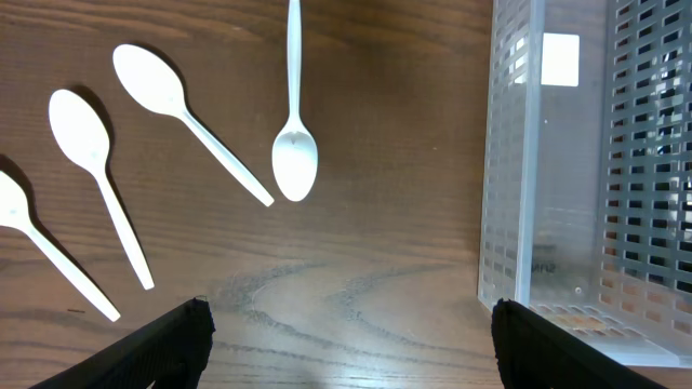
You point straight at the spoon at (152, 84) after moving 15.9 centimeters left and 2.9 centimeters up.
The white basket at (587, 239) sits 29.9 centimeters from the gripper's fingertips.
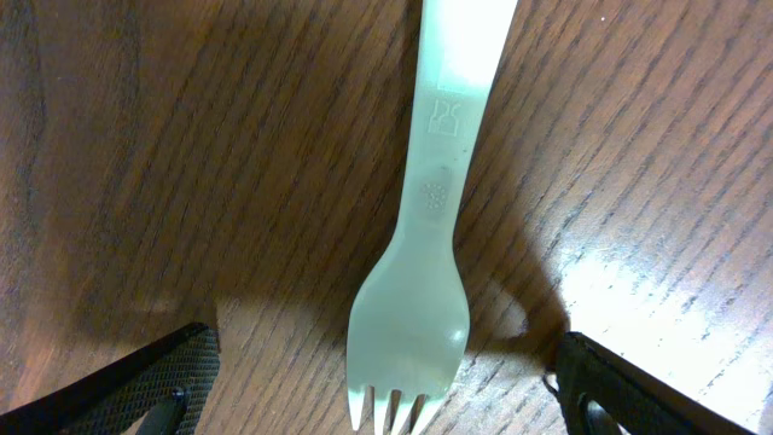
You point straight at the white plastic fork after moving 0.6 centimeters right and 1.1 centimeters up.
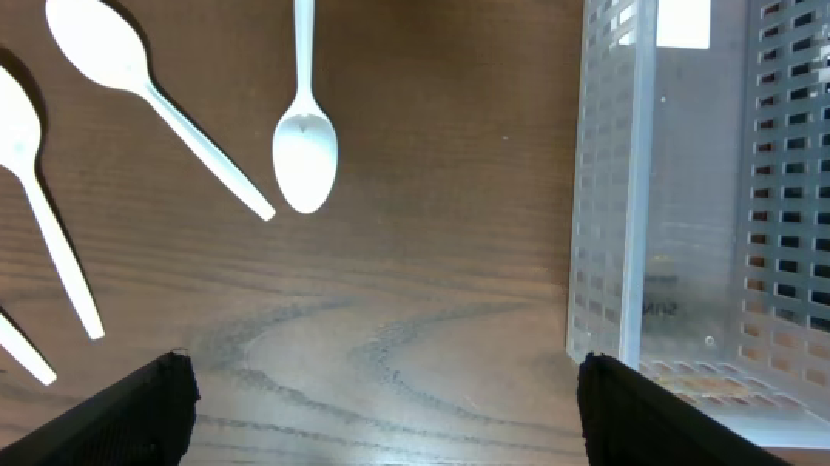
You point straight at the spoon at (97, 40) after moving 16.1 centimeters left and 3.2 centimeters up.
